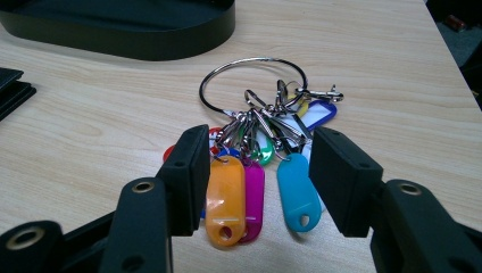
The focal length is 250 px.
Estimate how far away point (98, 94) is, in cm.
21.0
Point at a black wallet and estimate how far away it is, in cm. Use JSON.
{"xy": [17, 90], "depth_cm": 20.2}
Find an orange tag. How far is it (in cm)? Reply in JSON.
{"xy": [226, 191], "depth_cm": 13.4}
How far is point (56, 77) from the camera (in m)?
0.23
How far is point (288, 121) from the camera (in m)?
0.18
